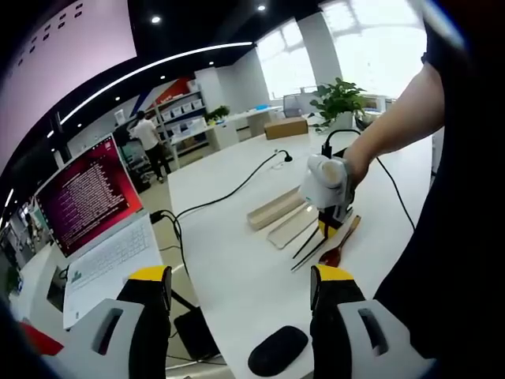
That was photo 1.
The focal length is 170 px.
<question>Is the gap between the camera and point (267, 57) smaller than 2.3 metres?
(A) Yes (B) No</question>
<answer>B</answer>
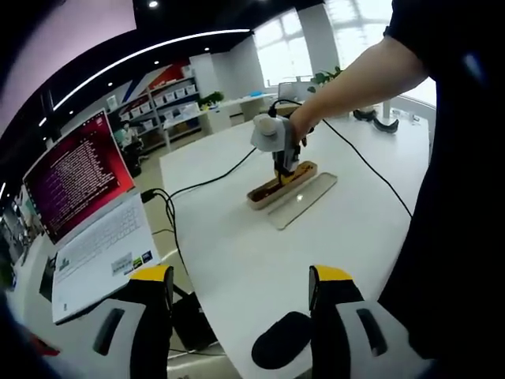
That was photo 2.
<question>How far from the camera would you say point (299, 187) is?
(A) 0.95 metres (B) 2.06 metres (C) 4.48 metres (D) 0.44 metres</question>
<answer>D</answer>
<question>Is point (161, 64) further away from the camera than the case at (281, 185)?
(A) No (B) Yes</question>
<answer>B</answer>
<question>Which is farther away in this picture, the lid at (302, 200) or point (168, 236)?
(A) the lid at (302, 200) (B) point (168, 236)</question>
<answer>B</answer>
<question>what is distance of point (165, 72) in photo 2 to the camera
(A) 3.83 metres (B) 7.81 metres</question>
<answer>A</answer>
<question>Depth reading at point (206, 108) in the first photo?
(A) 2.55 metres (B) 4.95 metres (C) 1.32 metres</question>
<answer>B</answer>
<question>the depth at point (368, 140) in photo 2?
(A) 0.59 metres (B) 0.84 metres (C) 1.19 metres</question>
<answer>A</answer>
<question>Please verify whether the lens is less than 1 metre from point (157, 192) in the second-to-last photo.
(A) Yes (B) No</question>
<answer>B</answer>
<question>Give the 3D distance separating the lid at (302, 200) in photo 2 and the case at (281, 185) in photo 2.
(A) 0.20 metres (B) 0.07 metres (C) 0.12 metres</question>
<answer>B</answer>
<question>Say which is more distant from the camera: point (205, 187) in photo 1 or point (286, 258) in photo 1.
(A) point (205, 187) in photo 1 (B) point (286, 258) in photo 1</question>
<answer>A</answer>
